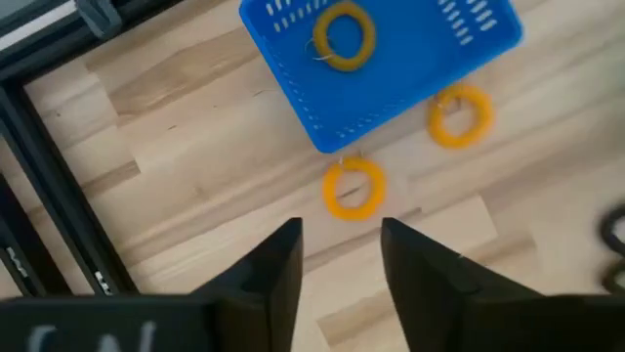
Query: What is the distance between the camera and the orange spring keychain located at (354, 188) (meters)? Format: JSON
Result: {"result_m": 0.270}
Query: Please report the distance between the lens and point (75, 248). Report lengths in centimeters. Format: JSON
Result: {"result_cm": 25.8}
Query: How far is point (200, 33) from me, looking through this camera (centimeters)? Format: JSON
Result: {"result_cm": 25.7}
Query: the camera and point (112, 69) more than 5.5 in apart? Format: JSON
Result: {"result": true}
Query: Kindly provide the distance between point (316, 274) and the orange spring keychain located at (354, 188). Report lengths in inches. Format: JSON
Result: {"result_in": 3.3}
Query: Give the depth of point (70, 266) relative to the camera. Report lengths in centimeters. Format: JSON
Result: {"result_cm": 26.9}
